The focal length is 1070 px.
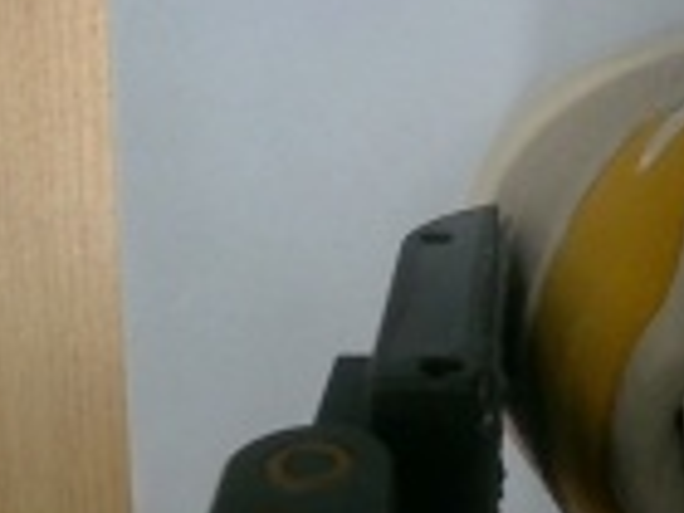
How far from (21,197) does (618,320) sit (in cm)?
11.2

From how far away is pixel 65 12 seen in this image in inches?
6.39

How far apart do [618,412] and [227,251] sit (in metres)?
0.082

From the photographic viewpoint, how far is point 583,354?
0.289ft

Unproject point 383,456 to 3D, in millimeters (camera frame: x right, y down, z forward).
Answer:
(3, 14, 74)

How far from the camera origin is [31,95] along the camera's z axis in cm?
16.7

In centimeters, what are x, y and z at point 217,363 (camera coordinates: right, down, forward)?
(-1.8, 1.6, 16.2)

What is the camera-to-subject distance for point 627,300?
86 millimetres

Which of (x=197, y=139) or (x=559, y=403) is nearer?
(x=559, y=403)

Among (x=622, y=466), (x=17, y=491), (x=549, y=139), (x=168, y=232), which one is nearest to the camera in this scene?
(x=622, y=466)

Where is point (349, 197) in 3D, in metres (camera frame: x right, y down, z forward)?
(0.002, -0.008, 0.151)

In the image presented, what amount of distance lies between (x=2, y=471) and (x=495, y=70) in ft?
0.344

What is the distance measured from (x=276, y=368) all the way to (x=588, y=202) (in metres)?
0.077

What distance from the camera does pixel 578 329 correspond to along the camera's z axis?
8.9cm

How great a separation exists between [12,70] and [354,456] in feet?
0.370

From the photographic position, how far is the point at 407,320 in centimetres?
8.6

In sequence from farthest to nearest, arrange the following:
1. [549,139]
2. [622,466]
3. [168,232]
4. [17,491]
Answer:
[17,491] > [168,232] > [549,139] > [622,466]

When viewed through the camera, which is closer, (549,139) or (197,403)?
(549,139)

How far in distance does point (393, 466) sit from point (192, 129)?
0.090 meters

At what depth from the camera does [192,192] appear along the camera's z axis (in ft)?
0.512

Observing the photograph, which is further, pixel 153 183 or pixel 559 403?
pixel 153 183

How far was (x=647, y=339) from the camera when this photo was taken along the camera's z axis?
0.084 m

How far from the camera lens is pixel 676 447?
0.283ft
